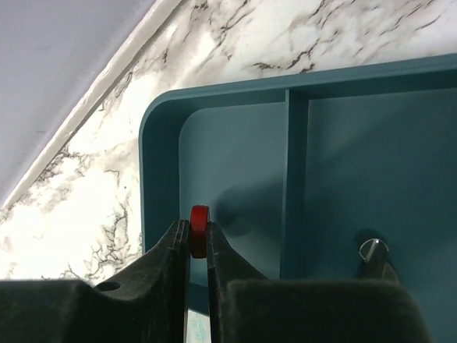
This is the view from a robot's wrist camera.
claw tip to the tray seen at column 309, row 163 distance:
6.0 centimeters
